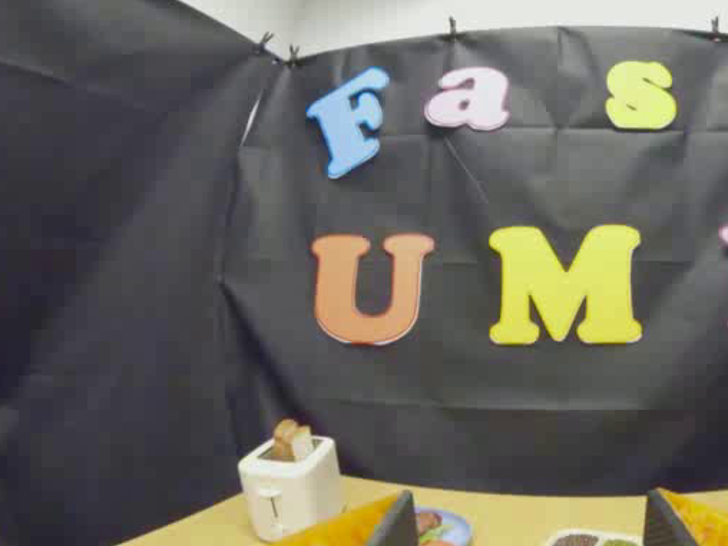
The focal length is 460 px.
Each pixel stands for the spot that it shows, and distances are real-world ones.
The spot at pixel (426, 277) and the spot at pixel (688, 387) are 70.1 centimetres apart.
The depth at the spot at pixel (161, 187) is 112.8 centimetres.
Seen from the camera, the spot at pixel (583, 121) lies at a depth of 105.1 centimetres.
Comparing how far the spot at pixel (688, 387) and the spot at pixel (596, 9) are from the camera, the nearer is the spot at pixel (688, 387).
The photo places the spot at pixel (543, 294) at a depth of 101.6 centimetres.
